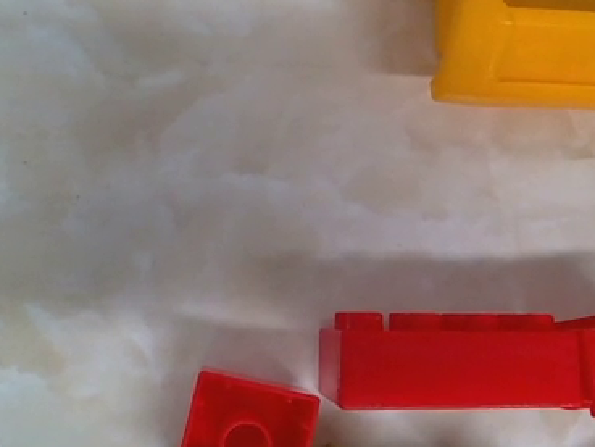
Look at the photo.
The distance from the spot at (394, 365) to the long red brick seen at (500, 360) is 28 millimeters.
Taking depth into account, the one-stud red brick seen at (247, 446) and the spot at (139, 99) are 105 millimeters apart.
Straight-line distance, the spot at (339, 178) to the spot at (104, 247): 74 millimeters.
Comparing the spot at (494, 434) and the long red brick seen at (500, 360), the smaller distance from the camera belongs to the long red brick seen at (500, 360).
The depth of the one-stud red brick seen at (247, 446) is 162 millimeters.
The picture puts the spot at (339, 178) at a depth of 198 millimeters.
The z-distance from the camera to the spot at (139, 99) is 192 millimeters.
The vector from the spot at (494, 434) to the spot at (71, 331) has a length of 128 millimeters.
